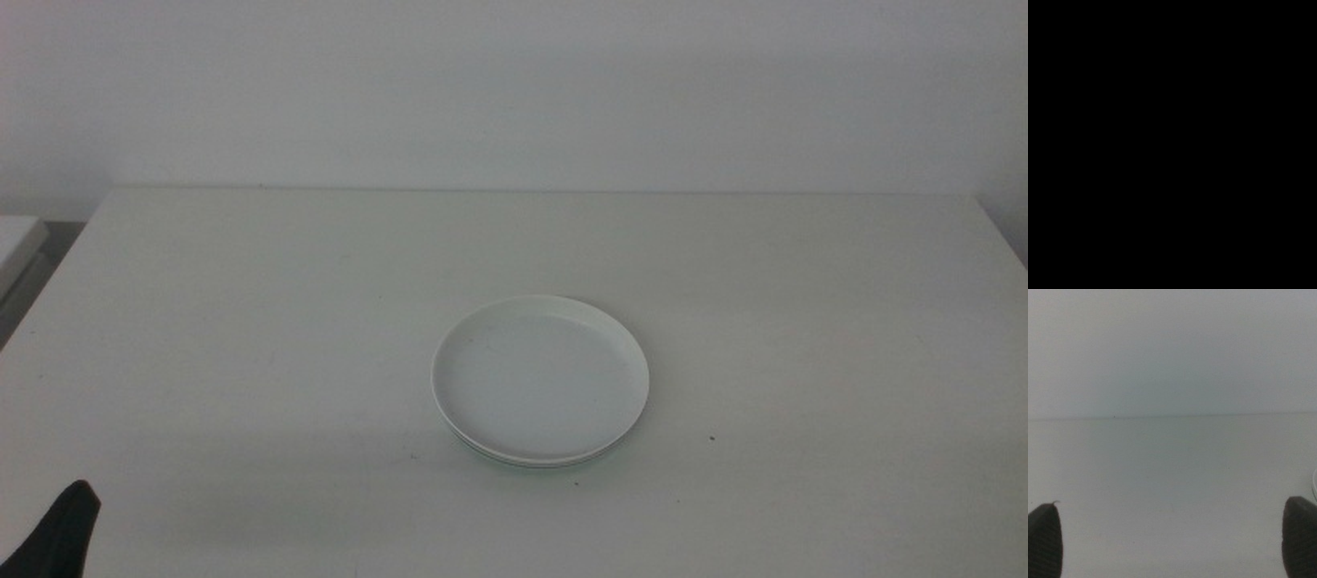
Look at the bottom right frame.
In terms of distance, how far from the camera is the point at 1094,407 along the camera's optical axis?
0.629 metres

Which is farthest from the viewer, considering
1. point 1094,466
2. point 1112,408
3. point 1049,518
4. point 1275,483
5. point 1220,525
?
point 1112,408

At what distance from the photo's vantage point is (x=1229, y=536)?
1.217 ft

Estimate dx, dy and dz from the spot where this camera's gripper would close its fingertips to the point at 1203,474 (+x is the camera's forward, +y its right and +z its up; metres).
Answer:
(0.354, 0.039, -0.024)

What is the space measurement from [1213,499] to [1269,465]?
11.3 centimetres

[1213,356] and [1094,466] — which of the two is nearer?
[1094,466]

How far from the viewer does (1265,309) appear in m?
0.583

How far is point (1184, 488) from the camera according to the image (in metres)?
0.443

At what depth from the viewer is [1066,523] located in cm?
38.5

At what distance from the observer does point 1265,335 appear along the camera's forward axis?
0.603 m

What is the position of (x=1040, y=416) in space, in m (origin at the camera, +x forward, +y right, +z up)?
(0.627, -0.229, 0.029)

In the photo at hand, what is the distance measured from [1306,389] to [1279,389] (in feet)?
0.162

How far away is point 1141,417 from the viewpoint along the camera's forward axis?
631mm

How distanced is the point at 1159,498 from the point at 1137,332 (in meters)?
0.286

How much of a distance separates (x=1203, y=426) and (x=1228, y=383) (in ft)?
0.312

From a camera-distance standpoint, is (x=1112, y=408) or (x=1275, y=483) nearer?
(x=1275, y=483)

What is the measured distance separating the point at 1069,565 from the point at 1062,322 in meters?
0.376

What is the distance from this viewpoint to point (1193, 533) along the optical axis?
0.374 metres

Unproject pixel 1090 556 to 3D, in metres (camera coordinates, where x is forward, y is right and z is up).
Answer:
(0.345, -0.078, -0.117)

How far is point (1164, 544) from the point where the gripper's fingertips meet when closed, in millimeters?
254

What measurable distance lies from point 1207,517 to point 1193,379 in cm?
29.4

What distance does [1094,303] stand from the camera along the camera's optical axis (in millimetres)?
550

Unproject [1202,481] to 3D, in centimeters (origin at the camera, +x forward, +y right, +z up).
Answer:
(45.7, 3.8, -6.0)

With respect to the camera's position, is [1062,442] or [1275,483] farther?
[1062,442]

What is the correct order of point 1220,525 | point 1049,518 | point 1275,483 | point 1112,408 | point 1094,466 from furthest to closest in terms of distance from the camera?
1. point 1112,408
2. point 1094,466
3. point 1275,483
4. point 1220,525
5. point 1049,518

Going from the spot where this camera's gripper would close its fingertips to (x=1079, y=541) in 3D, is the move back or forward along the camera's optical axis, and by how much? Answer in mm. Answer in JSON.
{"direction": "forward", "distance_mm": 243}

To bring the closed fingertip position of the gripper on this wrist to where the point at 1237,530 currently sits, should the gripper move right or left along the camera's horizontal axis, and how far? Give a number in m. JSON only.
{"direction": "right", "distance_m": 0.066}
